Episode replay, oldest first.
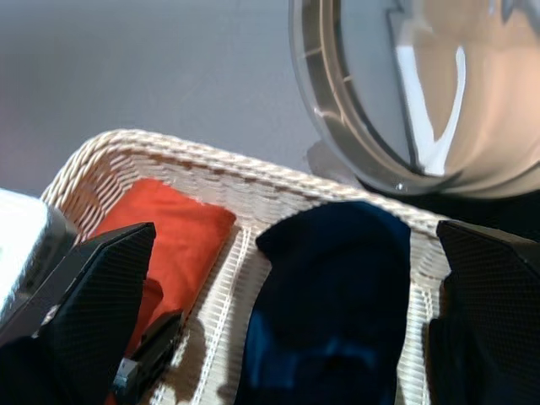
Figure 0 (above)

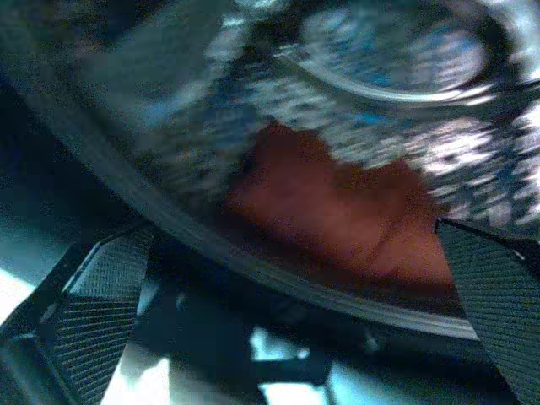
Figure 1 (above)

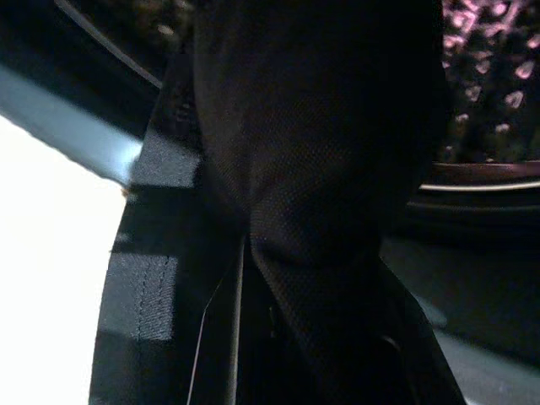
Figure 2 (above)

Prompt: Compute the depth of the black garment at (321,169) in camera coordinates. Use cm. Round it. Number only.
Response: 7

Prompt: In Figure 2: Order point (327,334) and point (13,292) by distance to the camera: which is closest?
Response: point (327,334)

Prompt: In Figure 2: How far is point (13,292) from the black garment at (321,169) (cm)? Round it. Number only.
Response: 23

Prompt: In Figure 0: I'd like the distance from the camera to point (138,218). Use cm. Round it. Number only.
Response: 25

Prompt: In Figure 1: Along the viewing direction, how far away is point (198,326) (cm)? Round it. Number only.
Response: 19

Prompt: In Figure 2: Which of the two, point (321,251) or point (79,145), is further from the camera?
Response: point (79,145)

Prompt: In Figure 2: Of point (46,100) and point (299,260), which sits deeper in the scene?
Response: point (46,100)

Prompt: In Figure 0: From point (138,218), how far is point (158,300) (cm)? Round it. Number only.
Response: 7

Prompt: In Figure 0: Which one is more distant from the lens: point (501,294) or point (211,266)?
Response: point (211,266)

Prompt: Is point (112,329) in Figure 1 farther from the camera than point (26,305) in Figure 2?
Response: no

